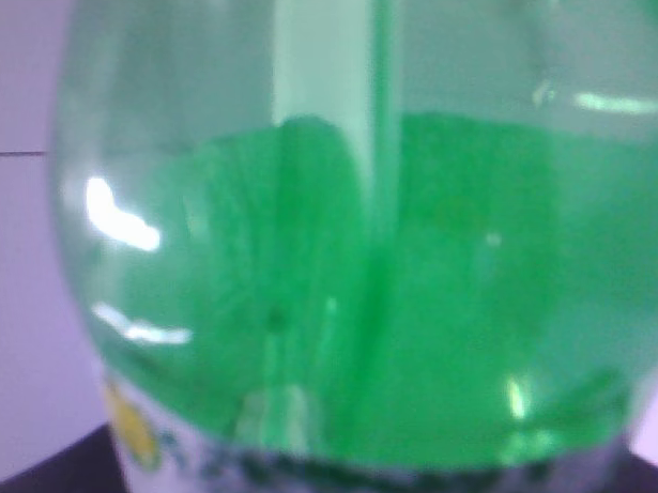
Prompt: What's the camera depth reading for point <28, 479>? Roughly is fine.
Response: 7 cm

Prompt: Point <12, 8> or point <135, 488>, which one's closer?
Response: point <135, 488>

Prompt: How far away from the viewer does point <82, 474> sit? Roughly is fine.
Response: 7 cm

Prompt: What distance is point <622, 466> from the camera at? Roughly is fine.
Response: 7 cm

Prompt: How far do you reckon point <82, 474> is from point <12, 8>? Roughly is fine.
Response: 34 cm

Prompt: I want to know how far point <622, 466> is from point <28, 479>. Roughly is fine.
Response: 8 cm

